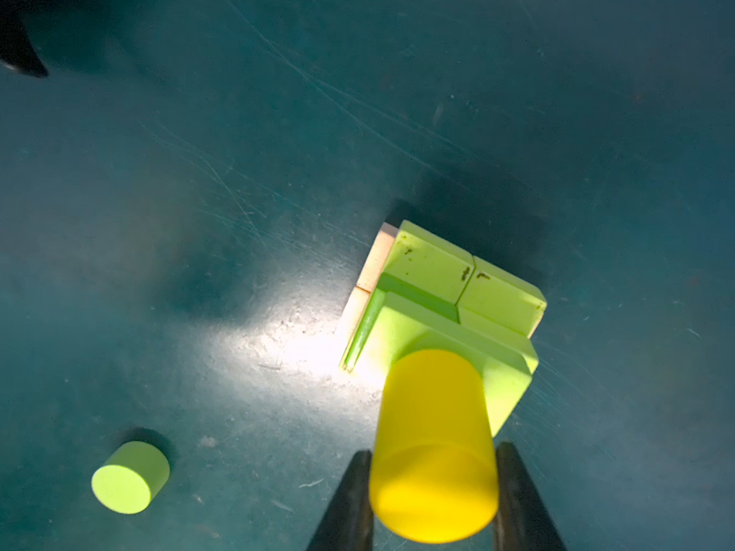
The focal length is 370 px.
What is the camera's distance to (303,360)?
18.9cm

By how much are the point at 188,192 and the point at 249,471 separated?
0.141 m

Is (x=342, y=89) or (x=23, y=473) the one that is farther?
(x=23, y=473)

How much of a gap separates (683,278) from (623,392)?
0.187 ft

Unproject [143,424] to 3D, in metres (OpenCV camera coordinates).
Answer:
(-0.114, 0.072, 0.219)

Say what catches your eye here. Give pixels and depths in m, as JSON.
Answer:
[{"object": "yellow cylinder", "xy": [434, 404], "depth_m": 0.088}]

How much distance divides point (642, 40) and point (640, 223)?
0.213 ft

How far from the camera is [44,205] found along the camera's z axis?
184 mm

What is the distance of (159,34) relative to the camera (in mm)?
151

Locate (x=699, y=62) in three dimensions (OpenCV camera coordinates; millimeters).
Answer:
(122, -73, 118)

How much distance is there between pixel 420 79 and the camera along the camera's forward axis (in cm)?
13.8

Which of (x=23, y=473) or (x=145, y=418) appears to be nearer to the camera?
(x=145, y=418)

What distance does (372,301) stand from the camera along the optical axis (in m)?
0.123

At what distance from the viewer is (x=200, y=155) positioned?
6.44 inches

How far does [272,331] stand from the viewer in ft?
0.611

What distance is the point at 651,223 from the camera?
0.455 feet

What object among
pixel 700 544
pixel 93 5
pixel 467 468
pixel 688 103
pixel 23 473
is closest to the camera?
pixel 467 468

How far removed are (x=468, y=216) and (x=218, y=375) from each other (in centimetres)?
14.2
